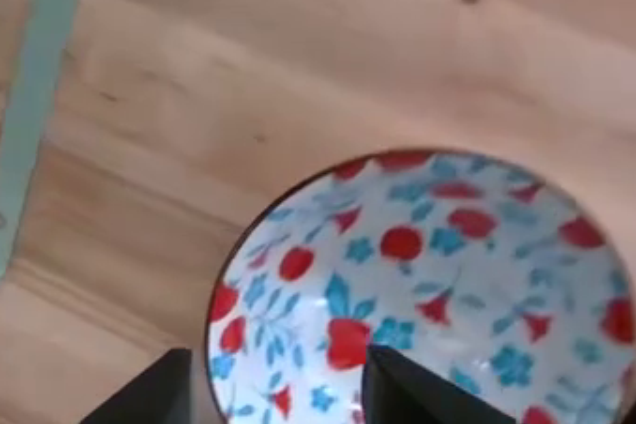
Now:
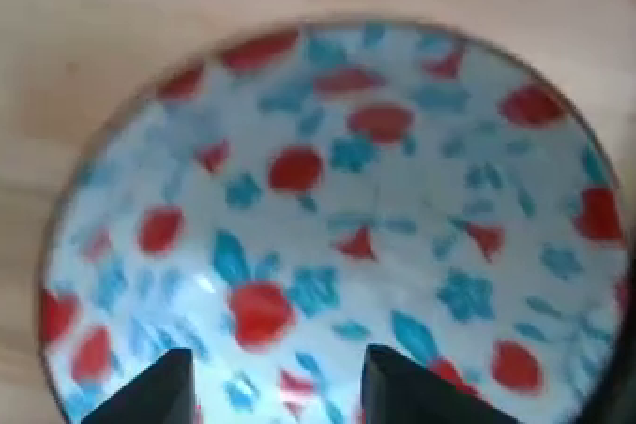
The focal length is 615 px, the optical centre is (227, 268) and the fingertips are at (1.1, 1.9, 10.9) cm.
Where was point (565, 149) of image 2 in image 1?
[603, 269]
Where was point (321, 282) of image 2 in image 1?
[402, 330]
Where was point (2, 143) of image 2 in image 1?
[195, 178]
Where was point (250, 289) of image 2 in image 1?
[346, 322]
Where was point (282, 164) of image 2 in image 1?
[392, 237]
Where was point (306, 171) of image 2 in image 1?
[409, 246]
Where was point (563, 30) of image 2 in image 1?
[633, 187]
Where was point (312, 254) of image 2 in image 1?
[400, 307]
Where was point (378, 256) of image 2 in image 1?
[450, 320]
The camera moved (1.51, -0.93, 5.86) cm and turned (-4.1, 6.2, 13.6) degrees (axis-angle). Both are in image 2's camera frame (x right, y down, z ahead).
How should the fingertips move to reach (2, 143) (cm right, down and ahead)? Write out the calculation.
In image 1: (195, 178)
Lens distortion: small
Without the rotation = (195, 178) rotated by (4.1, -6.2, -13.6) degrees = (101, 150)
Disparity in x = 101 - 2 = 99 px
Pixels from centre = 101 - 227 = -126 px
Depth = (focal length * move right - pixels from centre * move ahead) / disparity = (615 * 1.51 - (-126) * 5.86) / 99 = (928.65 - (-738.36)) / 99 = 1667.01 / 99 = 16.8 cm
Right of the camera = (x - centre x) * depth / focal length = (2 - 227) * 16.8 / 615 = -6.1 cm
Down from the camera = (y - centre y) * depth / focal length = (143 - 268) * 16.8 / 615 = -3.4 cm
From the fingertips = (right, down, depth) - fingertips = (-6.1, -3.4, 16.8) - (1.1, 1.9, 10.9) = (-7.2, -5.3, 5.9) cm
If I closed now, would that point be between the fingertips? no
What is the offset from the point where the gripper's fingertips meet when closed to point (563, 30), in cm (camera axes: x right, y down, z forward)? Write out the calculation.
In image 1: (633, 187)
Lens distortion: small
Without the rotation = (633, 187) rotated by (4.1, -6.2, -13.6) degrees = (516, 66)
Disparity in x = 516 - 563 = -47 px
Pixels from centre = 516 - 227 = 289 px
Depth = (focal length * move right - pixels from centre * move ahead) / disparity = (615 * 1.51 - 289 * 5.86) / (-47) = (928.65 - 1693.54) / (-47) = -764.89 / (-47) = 16.3 cm
Right of the camera = (x - centre x) * depth / focal length = (563 - 227) * 16.3 / 615 = 8.9 cm
Down from the camera = (y - centre y) * depth / focal length = (30 - 268) * 16.3 / 615 = -6.3 cm
From the fingertips = (right, down, depth) - fingertips = (8.9, -6.3, 16.3) - (1.1, 1.9, 10.9) = (7.8, -8.2, 5.4) cm
If I closed now, would that point be between the fingertips? no
